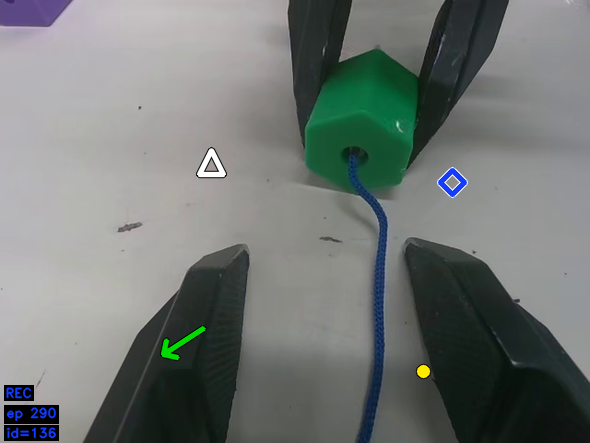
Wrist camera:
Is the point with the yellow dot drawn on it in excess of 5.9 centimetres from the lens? yes
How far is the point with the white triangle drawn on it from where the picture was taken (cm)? 12.3 centimetres
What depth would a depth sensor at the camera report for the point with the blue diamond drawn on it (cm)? 11.3 centimetres
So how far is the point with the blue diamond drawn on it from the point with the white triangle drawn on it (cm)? 7.8 centimetres
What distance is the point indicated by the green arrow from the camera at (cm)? 6.0 centimetres
